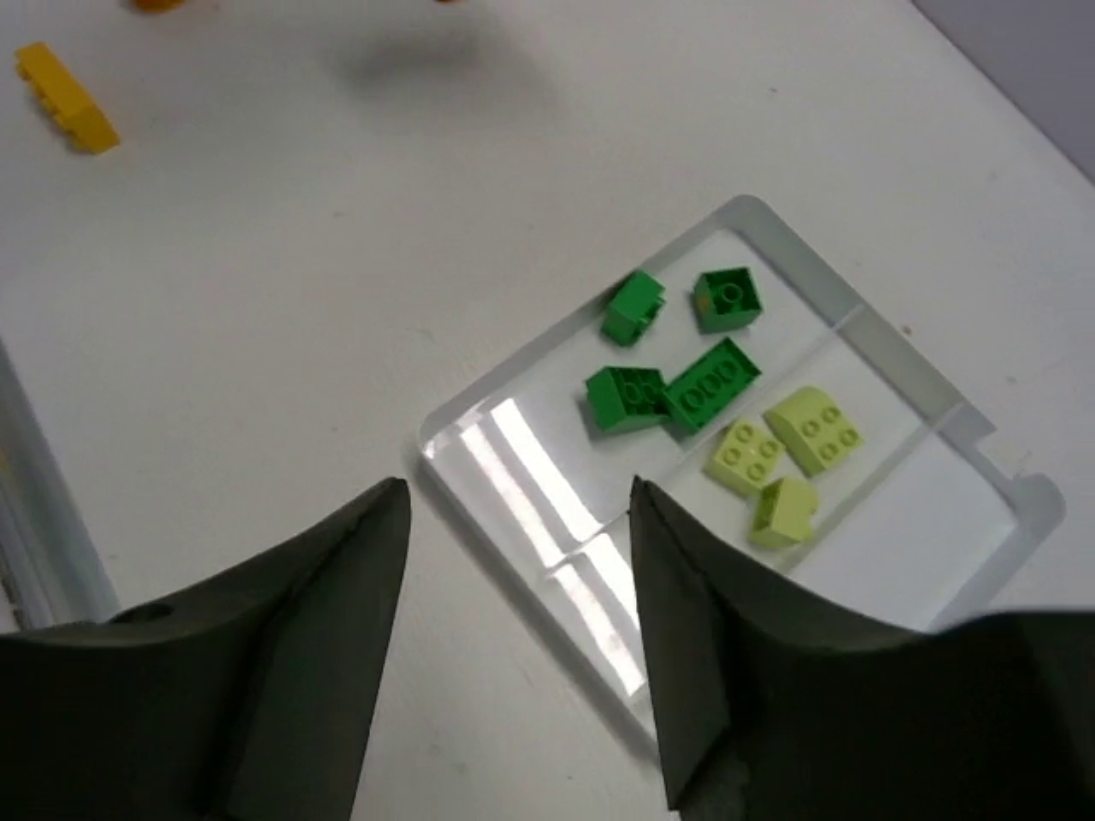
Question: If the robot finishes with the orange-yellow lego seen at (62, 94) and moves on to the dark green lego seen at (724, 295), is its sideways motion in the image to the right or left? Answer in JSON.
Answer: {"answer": "right"}

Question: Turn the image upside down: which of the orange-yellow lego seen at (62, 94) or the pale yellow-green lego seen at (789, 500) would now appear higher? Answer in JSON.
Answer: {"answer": "the pale yellow-green lego"}

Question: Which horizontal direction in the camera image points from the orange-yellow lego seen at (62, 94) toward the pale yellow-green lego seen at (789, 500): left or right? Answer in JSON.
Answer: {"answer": "right"}

